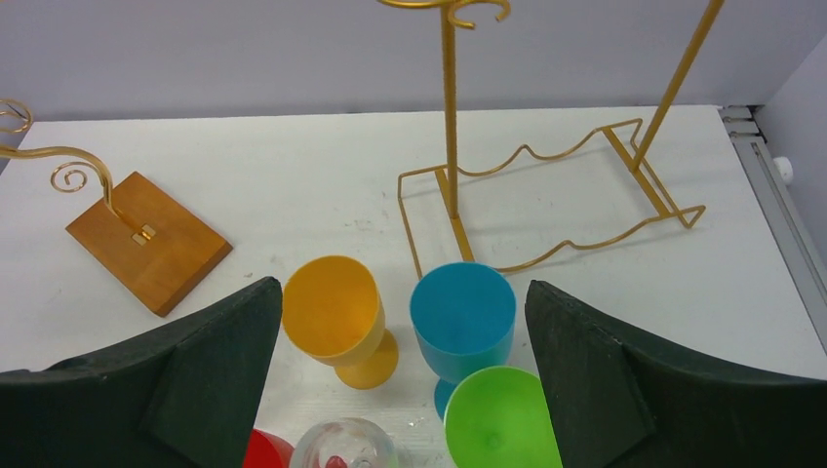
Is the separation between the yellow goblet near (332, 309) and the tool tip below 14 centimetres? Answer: No
